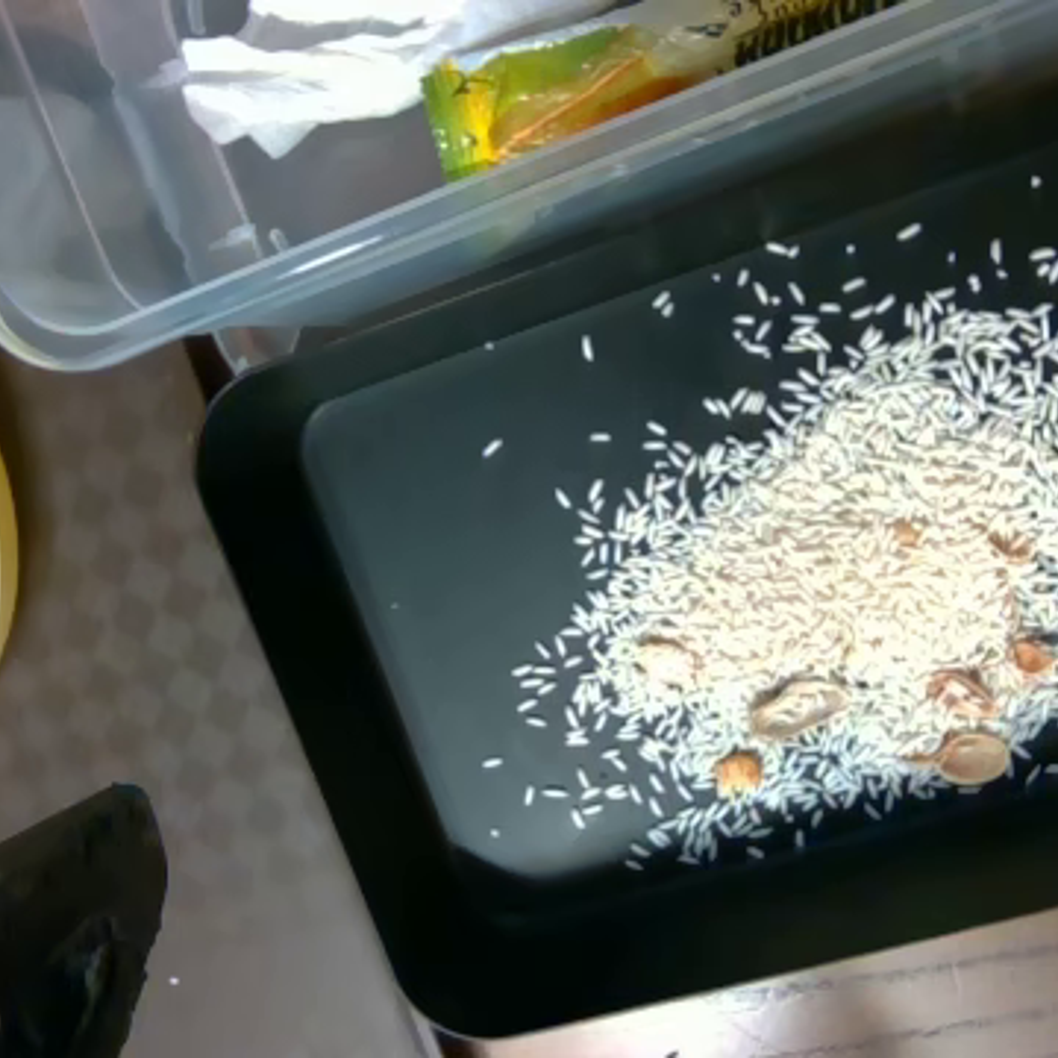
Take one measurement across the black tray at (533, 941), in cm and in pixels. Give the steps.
True size ≈ 19.9 cm
Opposite edges: (742, 190), (928, 935)
Size in pixels = sqrt((928 - 742)^2 + (935 - 190)^2) = 768 px
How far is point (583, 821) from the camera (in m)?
0.28
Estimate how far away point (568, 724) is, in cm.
27.8
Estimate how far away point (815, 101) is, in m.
0.16
